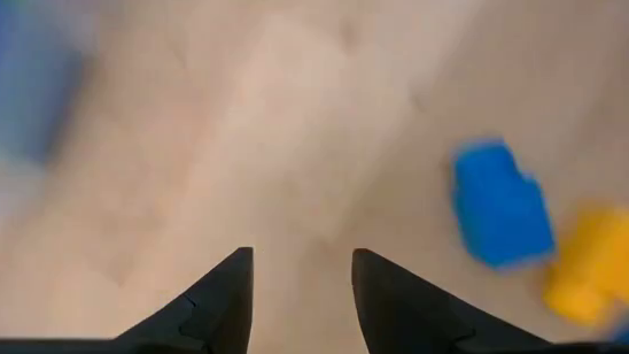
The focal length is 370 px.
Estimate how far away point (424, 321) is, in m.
0.066
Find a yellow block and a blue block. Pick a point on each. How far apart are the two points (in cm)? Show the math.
Yellow block: pixel (583, 271), depth ≈ 17.6 cm
Blue block: pixel (501, 214), depth ≈ 17.5 cm
Gap across the image ≈ 4.9 cm
Depth gap = 17.6 - 17.5 = 0.1 cm
Distance = √(gap across the image² + depth gap²) = √(4.9² + 0.1²) = 4.9 cm
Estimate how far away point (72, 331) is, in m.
0.254
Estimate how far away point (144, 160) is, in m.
0.229
